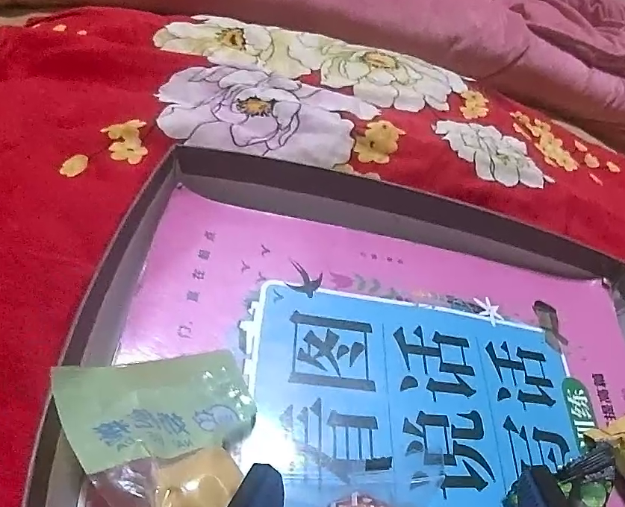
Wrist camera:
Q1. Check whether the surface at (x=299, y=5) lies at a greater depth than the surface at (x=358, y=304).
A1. yes

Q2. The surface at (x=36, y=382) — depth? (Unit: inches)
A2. 6.2 inches

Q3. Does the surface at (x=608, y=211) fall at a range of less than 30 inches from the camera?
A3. yes

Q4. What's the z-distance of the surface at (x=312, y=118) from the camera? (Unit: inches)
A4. 12.4 inches

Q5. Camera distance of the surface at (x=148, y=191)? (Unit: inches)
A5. 8.4 inches

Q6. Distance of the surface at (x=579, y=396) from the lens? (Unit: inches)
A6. 8.2 inches

